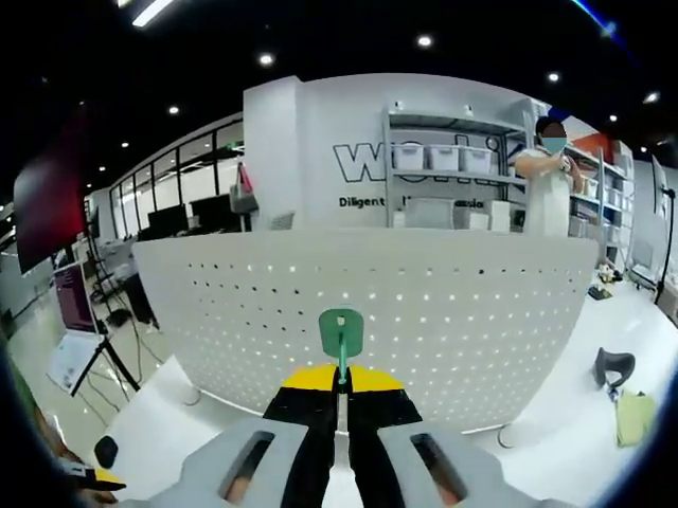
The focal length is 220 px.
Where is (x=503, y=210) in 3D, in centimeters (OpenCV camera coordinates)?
(159.4, -51.2, 175.3)

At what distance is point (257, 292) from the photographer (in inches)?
9.27

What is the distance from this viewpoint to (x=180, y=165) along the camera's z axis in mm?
3236

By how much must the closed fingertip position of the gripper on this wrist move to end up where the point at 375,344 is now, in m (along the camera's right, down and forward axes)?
(0.025, 0.035, 0.102)

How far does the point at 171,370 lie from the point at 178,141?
14.978 ft

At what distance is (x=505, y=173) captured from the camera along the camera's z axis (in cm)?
202.4

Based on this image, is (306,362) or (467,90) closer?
(306,362)

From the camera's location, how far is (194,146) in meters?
3.068

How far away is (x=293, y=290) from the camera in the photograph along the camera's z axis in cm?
22.4

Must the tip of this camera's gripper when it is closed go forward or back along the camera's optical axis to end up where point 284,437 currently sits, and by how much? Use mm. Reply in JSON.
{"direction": "back", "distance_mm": 78}

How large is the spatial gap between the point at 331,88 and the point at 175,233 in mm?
2640

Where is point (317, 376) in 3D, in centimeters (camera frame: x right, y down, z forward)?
(-1.1, 5.0, 8.8)

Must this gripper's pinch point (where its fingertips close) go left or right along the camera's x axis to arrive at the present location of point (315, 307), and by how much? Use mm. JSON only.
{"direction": "left", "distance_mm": 39}

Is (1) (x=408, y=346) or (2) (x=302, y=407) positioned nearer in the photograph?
(2) (x=302, y=407)

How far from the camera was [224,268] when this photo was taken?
234 mm

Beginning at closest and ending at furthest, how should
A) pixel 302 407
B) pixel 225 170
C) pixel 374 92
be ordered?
1. pixel 302 407
2. pixel 374 92
3. pixel 225 170

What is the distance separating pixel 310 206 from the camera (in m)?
2.637

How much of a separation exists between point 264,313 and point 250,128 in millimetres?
2740

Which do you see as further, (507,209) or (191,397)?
(507,209)

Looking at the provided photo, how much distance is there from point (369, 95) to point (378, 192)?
1.202m

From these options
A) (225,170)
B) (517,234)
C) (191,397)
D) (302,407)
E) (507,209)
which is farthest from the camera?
(225,170)

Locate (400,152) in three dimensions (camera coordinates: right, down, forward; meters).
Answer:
(0.523, -0.975, 1.788)

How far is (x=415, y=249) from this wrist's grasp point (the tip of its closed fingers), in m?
0.102

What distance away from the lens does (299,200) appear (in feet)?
7.899

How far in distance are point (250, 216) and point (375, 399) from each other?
9.156ft

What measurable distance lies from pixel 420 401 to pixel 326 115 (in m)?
2.766

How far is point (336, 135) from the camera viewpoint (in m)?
2.303
